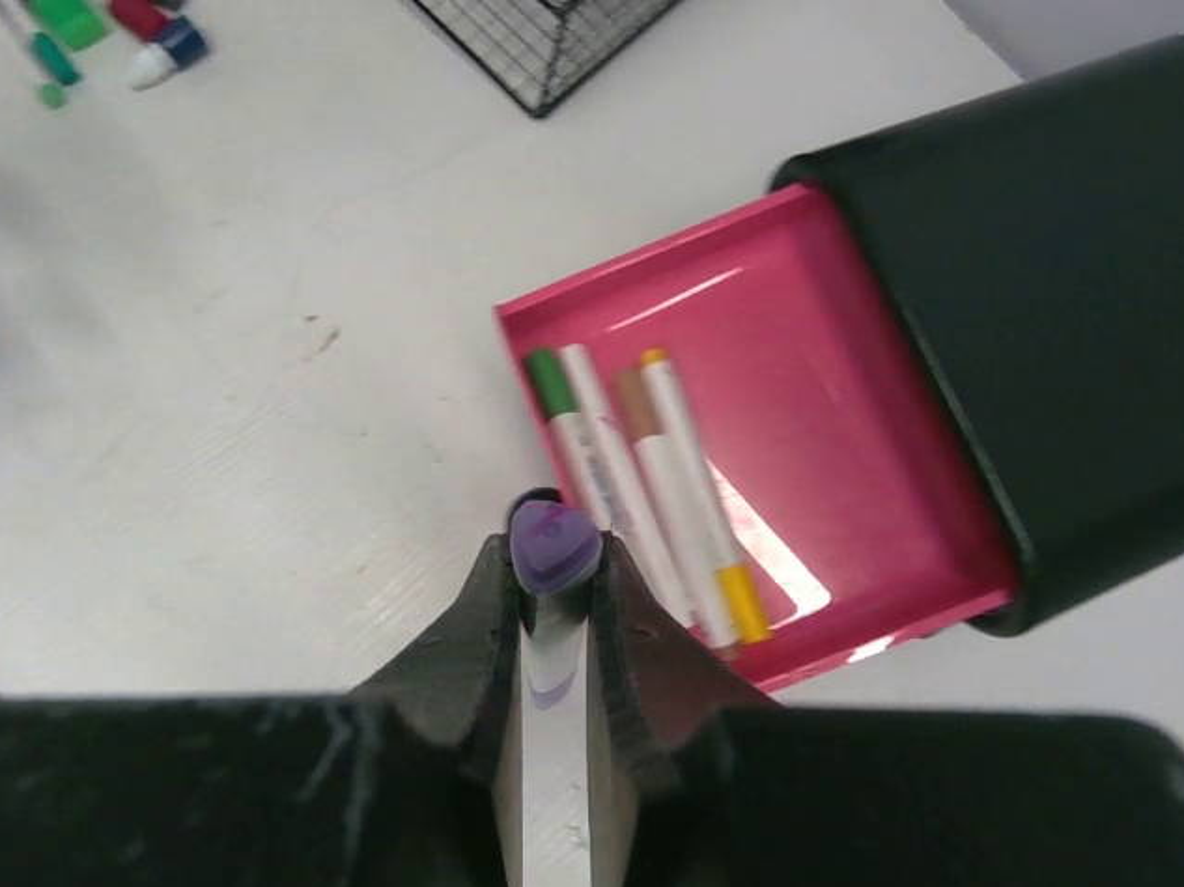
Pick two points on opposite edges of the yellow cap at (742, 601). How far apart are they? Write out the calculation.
Physical size ~ 3.0 cm
Opposite edges: (728, 566), (759, 640)
Apparent size = sqrt((759 - 728)**2 + (640 - 566)**2) = 80 px
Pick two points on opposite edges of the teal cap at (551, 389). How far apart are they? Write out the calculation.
Physical size ~ 2.8 cm
Opposite edges: (536, 352), (562, 414)
Apparent size = sqrt((562 - 536)**2 + (414 - 352)**2) = 67 px
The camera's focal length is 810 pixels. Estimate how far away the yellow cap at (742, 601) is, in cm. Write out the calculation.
Distance = focal length * physical size / apparent size = 810 * 3.0 / 80 = 30.4 cm
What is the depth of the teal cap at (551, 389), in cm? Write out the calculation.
Distance = focal length * physical size / apparent size = 810 * 2.8 / 67 = 33.9 cm
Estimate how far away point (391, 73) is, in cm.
48.2
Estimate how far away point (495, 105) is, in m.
0.484
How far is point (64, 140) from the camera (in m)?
0.451
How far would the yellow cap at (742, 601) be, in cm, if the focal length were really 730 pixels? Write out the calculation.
Distance = focal length * physical size / apparent size = 730 * 3.0 / 80 = 27.4 cm
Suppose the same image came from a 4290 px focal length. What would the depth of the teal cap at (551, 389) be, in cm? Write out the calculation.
Distance = focal length * physical size / apparent size = 4290 * 2.8 / 67 = 179.3 cm
